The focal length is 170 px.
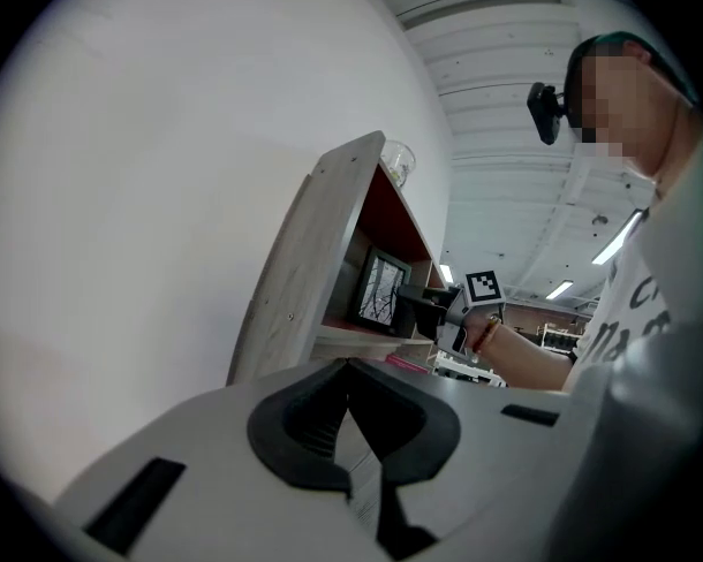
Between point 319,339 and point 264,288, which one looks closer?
point 264,288

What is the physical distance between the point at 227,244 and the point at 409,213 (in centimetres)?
27.7

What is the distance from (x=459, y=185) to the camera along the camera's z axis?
6.286 feet

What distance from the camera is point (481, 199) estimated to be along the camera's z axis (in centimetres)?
196.2

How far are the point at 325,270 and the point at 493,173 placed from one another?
2.49 meters

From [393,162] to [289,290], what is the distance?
0.899ft

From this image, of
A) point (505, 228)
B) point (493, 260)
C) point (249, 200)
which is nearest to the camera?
point (249, 200)

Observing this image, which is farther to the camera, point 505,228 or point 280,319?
point 505,228

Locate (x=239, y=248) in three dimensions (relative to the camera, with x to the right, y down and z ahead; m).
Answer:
(-0.150, -0.043, 0.205)

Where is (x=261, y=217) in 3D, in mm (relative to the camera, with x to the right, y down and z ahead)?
(-128, -90, 220)

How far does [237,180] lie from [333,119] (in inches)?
9.66

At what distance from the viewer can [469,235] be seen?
276.3 centimetres

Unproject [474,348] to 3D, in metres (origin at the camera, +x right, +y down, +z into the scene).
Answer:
(0.211, 0.117, 0.256)

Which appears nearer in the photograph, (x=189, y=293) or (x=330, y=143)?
(x=189, y=293)

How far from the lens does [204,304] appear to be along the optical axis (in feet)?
0.59

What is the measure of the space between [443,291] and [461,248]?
367.2 cm

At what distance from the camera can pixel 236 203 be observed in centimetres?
19.1

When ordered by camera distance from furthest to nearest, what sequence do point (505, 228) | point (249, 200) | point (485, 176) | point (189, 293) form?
1. point (505, 228)
2. point (485, 176)
3. point (249, 200)
4. point (189, 293)

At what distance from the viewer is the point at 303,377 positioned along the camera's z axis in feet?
0.27

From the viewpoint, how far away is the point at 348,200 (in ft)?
0.58

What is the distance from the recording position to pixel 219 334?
7.74 inches

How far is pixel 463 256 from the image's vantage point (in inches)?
135.96

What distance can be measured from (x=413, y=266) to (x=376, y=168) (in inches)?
11.47
